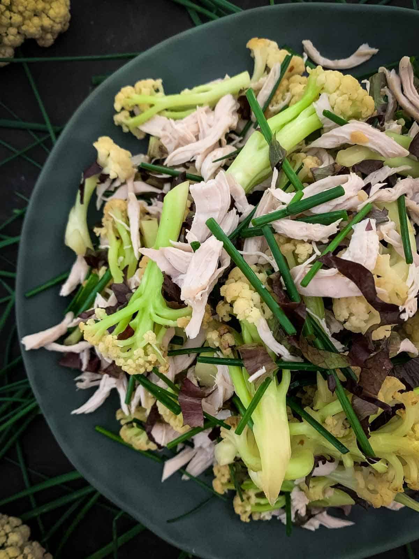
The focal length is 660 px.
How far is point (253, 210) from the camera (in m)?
0.318
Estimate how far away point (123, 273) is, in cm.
36.3
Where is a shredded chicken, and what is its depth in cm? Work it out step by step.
Position in the image: (361, 139)
Edge pixels: (314, 140), (408, 151)
Apparent span = √((408 - 314)² + (151 - 140)²) = 95 px
True span ≈ 4.5 cm
Distance = focal length × true span / apparent span = 660 × 4.5 / 95 = 31.3 cm
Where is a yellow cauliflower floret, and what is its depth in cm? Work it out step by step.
Position in the image: (344, 93)
Edge pixels: (308, 68), (370, 116)
Apparent span = √((370 - 308)² + (116 - 68)²) = 78 px
True span ≈ 3.8 cm
Distance = focal length × true span / apparent span = 660 × 3.8 / 78 = 32.2 cm
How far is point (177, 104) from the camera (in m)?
0.364
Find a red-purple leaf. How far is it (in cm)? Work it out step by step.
Position in the image: (364, 287)
Edge pixels: (329, 253), (400, 322)
Apparent span = √((400 - 329)² + (322 - 253)²) = 99 px
True span ≈ 4.2 cm
Distance = focal length × true span / apparent span = 660 × 4.2 / 99 = 28.0 cm
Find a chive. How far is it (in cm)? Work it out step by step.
Position in the image: (251, 276)
Edge pixels: (208, 219), (293, 334)
Apparent span = √((293 - 208)² + (334 - 219)²) = 143 px
True span ≈ 6.4 cm
Distance = focal length × true span / apparent span = 660 × 6.4 / 143 = 29.5 cm
